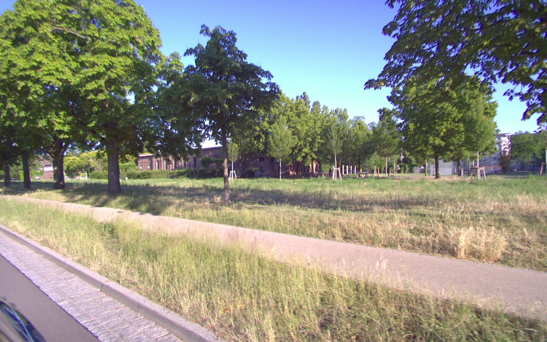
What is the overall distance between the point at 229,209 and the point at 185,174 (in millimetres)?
45631

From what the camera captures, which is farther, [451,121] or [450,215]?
[451,121]

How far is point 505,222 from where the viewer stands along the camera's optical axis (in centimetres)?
542

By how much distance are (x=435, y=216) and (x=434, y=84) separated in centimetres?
379

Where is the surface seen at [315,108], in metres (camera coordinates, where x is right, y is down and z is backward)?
(5.03, -7.34, -37.19)

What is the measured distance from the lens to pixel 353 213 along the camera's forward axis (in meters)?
7.26

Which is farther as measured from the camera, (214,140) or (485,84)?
(214,140)

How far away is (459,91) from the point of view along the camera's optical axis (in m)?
26.9

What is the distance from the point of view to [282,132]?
33.3m

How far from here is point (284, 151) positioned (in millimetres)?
33907

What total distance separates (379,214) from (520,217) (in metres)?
2.43

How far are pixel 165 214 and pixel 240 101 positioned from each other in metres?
4.06

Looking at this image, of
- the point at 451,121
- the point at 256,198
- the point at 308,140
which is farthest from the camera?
the point at 308,140

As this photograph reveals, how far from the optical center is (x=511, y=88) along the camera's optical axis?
333 inches

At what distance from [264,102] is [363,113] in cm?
6153

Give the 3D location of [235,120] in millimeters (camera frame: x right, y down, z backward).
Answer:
(-1247, -1598, -9927)

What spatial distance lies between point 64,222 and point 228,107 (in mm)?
6053

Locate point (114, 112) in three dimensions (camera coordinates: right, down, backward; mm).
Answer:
(-7792, -2766, -14736)

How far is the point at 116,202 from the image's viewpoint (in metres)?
12.5

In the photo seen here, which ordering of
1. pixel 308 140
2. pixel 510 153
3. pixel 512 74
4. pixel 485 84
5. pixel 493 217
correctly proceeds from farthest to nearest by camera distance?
1. pixel 510 153
2. pixel 308 140
3. pixel 485 84
4. pixel 512 74
5. pixel 493 217

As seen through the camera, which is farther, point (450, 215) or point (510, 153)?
point (510, 153)

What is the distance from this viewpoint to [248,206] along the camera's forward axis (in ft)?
26.9

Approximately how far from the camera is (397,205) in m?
8.37
